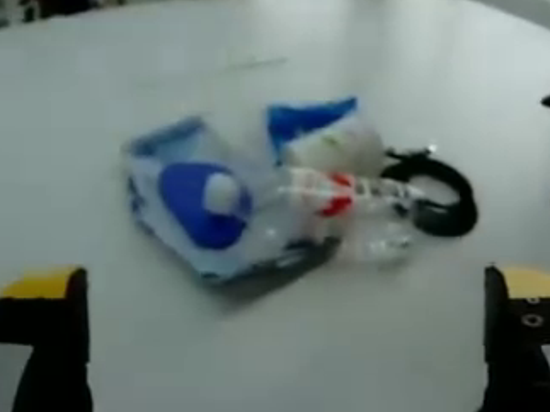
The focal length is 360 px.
Query: Could you estimate how far the point at (409,164) is from the camera? Use inches. Number only.
Result: 15.0
Query: Find the distance between the point at (113,329) and the camera. Use inches. Number only.
Result: 9.1
Query: Which of the point at (402,232) or the point at (203,307) is the shorter distance from the camera?
Result: point at (203,307)
Query: i need the depth for the point at (329,290)
Use inches. Number only.
Result: 10.8
Query: Distance from the point at (203,307) to the point at (402,232)? Use inches. Number only.
Result: 7.3
Query: Checking: how far is the point at (290,259) from my camera right now? Use inches. Number only.
Result: 10.9
Query: Work out how far the point at (329,290) is from the point at (401,271). Use inches. Number only.
Result: 2.5
